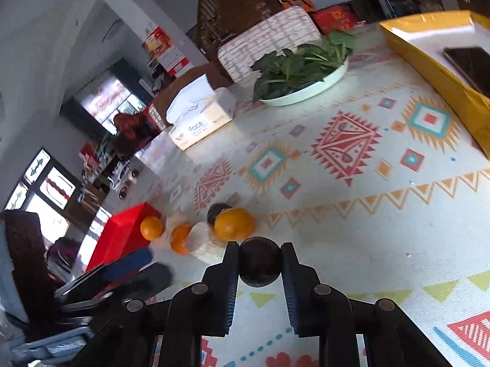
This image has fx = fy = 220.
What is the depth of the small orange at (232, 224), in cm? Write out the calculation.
True span ≈ 3.4 cm
Edges: (214, 224), (254, 224)
Apparent span = 254 - 214 = 40 px
Depth = focal length · true span / apparent span = 220 · 3.4 / 40 = 18.7 cm
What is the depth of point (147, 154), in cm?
74.0
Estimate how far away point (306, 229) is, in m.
0.162
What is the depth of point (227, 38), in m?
3.019
